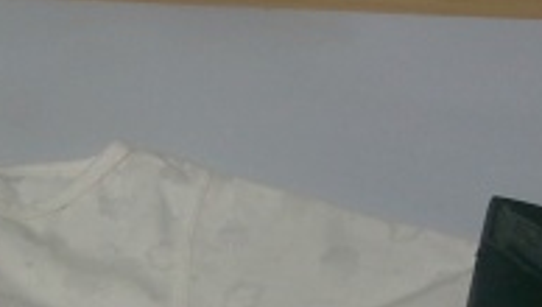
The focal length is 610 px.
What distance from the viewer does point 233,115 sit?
0.313 metres

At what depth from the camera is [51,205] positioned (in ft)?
0.846

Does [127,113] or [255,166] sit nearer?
[255,166]

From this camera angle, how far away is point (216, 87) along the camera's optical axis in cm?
33.4

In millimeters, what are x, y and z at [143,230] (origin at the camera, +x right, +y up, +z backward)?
(-53, -32, -245)

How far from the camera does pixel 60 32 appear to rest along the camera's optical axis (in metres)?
0.395

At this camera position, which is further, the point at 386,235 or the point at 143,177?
the point at 143,177

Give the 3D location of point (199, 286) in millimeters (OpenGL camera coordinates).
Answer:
(-27, -49, -222)

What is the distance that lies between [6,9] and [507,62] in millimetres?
331

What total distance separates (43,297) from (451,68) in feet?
0.777

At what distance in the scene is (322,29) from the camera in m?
0.379

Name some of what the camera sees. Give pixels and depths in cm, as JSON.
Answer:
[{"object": "garment", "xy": [250, 297], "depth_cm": 21.8}]

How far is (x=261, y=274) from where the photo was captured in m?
0.226

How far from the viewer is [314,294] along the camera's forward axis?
21.9 centimetres

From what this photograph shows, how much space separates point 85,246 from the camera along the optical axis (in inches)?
9.36

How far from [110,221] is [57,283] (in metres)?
0.037

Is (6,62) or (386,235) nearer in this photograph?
(386,235)

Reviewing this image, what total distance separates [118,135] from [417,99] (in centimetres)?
15.0
